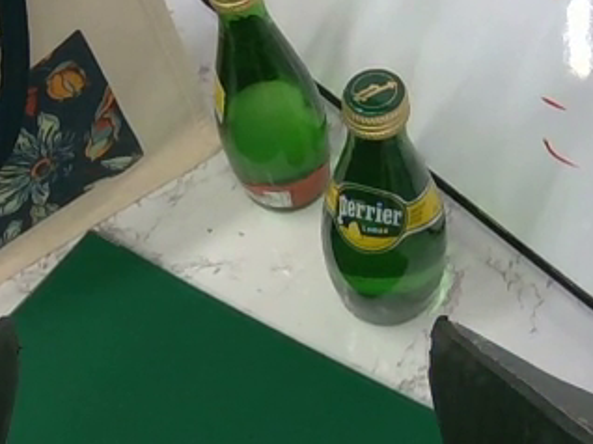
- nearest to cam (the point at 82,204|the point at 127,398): point at 127,398
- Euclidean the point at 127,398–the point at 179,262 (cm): 10.7
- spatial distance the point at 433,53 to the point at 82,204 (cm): 25.6
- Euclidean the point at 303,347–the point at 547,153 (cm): 18.0
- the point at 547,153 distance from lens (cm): 42.3
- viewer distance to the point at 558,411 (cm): 9.9
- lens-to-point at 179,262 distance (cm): 49.6
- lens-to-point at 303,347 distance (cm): 44.9
